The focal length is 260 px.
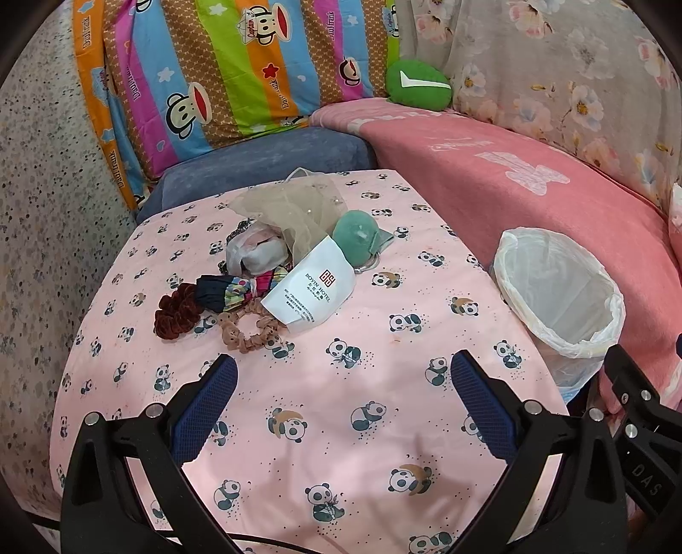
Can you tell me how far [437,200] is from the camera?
2.100 ft

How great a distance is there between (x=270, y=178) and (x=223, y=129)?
42.6cm

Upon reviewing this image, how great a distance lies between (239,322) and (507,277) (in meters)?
0.34

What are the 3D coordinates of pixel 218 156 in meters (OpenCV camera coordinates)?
(-0.459, -0.450, 0.831)

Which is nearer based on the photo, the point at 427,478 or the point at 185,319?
the point at 427,478

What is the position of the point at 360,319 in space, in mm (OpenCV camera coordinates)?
(20, 47, 285)

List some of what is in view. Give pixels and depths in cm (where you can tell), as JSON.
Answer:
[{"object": "crumpled plastic wrapper", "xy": [256, 251], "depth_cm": 29.8}, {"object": "counter", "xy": [299, 426], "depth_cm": 20.2}, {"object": "beige mesh bag", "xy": [294, 209]}, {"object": "white packet", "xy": [313, 294], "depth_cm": 27.5}, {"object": "green pouch", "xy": [356, 238], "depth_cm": 32.2}]

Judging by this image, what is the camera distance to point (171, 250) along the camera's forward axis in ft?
1.35

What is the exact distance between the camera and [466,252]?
1.163 feet

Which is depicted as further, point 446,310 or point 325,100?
point 325,100

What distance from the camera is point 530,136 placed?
80.5cm

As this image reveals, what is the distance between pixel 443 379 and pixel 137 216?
1.15 m

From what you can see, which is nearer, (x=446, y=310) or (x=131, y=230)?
(x=446, y=310)

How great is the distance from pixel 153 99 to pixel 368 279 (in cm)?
98.6

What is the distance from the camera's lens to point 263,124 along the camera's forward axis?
950mm

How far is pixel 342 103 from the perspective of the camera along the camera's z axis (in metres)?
1.05

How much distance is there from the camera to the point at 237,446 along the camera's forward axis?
0.611 feet

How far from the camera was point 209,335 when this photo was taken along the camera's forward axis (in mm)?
278
